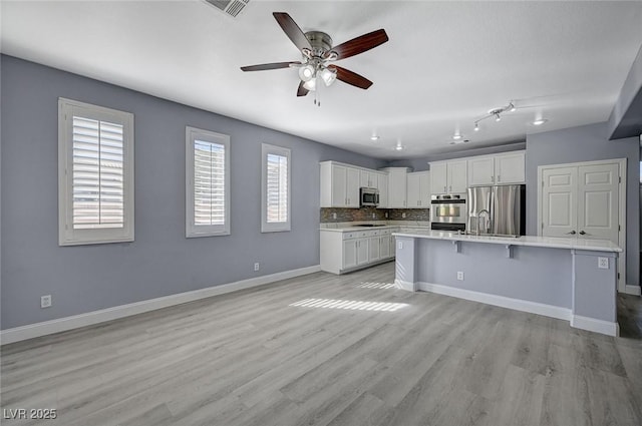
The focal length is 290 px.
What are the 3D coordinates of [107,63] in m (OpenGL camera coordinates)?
(-2.15, 1.51, -2.87)

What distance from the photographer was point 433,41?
2.45 meters

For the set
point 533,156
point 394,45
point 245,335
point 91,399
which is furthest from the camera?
point 533,156

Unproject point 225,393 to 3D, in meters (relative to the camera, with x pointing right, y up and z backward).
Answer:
(-0.69, -1.30, -2.05)

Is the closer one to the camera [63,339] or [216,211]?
[63,339]

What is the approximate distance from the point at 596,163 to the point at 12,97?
7.76 metres

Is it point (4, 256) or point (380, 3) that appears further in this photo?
point (4, 256)

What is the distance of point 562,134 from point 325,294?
16.3 feet

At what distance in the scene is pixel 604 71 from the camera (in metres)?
2.95

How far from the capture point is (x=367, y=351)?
2662mm

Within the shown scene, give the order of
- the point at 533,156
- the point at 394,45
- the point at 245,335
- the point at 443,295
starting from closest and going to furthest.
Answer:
the point at 394,45
the point at 245,335
the point at 443,295
the point at 533,156

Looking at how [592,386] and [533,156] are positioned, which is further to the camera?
[533,156]

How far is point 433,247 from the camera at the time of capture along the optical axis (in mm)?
4543

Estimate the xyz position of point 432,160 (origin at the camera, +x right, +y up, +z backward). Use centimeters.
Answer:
(297, 138, -756)

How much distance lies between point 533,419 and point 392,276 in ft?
12.4

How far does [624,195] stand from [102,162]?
7.35 m

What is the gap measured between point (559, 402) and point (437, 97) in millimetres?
3293

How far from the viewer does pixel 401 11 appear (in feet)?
6.84

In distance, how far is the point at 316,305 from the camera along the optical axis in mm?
3924

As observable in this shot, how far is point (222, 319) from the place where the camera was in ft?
11.2

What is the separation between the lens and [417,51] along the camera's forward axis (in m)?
2.62

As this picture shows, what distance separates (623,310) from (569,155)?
8.48 feet

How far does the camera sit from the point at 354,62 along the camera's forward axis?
282 cm
